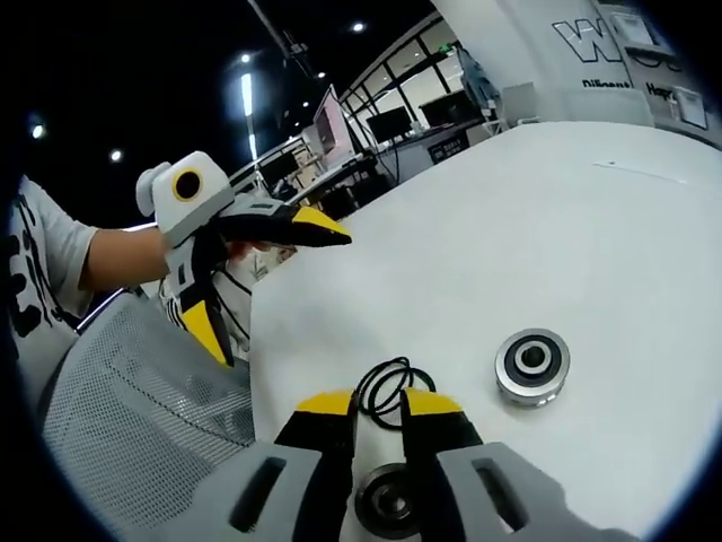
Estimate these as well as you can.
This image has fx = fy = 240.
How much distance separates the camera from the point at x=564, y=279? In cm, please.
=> 13.6cm.
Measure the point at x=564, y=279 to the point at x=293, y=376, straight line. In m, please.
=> 0.241m.
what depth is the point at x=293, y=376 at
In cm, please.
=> 19.8cm.
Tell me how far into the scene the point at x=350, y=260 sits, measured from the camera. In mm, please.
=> 346mm.
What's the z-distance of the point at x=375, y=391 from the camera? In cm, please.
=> 14.8cm.
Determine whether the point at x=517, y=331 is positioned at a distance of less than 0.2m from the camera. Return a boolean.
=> True
